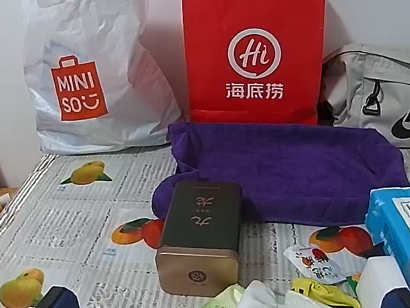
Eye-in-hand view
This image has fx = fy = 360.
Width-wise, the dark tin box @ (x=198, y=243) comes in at 7.7 centimeters.
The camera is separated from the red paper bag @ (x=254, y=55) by 55.5 centimeters.
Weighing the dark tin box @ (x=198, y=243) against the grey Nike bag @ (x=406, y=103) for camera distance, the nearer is the dark tin box.
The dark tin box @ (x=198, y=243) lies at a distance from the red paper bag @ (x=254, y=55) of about 34.7 centimeters.
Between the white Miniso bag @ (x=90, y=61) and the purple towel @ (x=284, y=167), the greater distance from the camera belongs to the purple towel.
